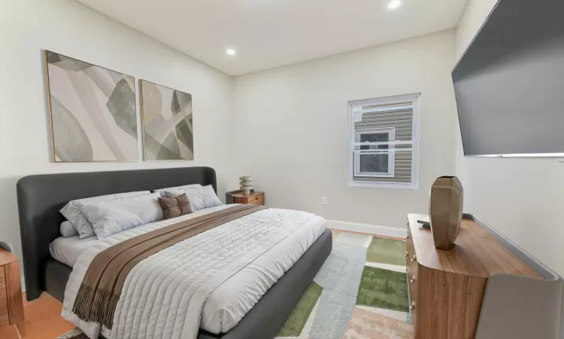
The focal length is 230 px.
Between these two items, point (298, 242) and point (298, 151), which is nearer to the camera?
point (298, 242)

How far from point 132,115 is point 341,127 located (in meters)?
2.95

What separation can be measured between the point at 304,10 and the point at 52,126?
284cm

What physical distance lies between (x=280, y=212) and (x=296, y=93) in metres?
2.26

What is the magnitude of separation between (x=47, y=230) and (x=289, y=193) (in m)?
3.11

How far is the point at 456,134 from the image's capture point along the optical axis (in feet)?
9.80

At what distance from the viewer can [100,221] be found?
209cm

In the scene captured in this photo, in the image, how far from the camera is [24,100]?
2080mm

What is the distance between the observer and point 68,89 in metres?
2.34

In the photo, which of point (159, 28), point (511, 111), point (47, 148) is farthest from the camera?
point (159, 28)

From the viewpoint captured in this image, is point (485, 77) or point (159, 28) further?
point (159, 28)

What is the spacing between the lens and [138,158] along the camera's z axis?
2.99m

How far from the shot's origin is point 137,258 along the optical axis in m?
1.58

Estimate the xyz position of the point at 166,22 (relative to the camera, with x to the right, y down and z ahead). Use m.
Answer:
(-1.39, -1.77, 2.77)

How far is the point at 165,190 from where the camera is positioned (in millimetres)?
2984

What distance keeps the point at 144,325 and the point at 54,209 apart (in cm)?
170

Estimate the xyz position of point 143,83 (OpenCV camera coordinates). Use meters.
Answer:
(-1.80, -1.12, 2.99)

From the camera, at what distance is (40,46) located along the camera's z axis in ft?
7.09

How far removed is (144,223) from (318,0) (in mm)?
2946

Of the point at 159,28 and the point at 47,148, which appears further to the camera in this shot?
the point at 159,28

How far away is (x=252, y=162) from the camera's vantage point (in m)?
4.54

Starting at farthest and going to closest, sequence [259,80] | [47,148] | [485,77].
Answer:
[259,80], [47,148], [485,77]

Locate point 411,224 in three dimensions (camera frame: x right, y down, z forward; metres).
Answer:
(1.07, 0.45, 1.90)
